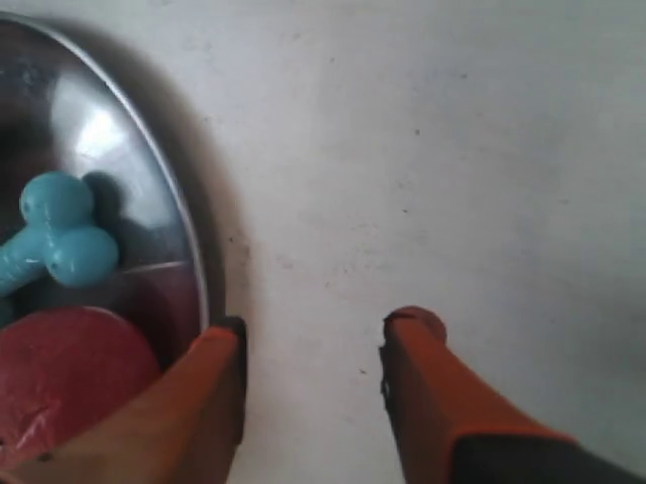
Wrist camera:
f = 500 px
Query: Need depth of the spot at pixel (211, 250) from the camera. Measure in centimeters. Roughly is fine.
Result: The camera is 24 centimeters from the spot at pixel (211, 250).
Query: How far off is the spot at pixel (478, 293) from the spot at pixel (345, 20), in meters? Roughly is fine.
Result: Just about 0.11 meters.
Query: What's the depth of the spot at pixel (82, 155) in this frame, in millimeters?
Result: 258 millimeters.
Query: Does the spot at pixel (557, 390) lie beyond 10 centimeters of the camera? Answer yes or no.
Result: yes
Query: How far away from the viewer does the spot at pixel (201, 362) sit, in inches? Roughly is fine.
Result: About 4 inches from the camera.
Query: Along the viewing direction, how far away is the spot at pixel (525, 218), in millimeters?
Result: It's about 168 millimeters away.
